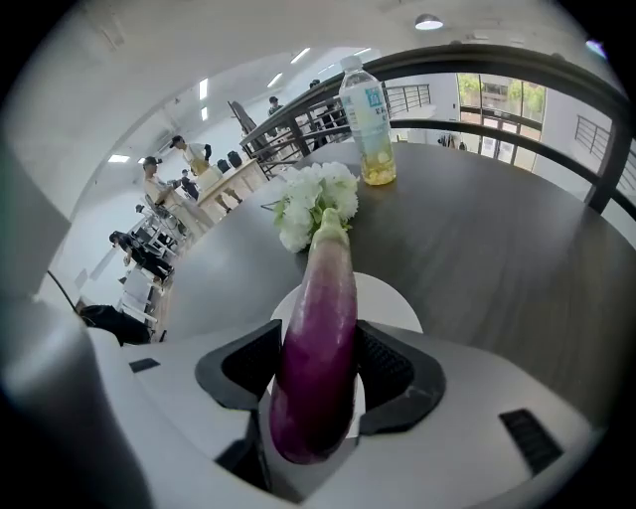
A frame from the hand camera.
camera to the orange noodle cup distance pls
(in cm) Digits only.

Orange noodle cup not visible

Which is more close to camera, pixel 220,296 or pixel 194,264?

pixel 220,296

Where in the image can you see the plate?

392,297

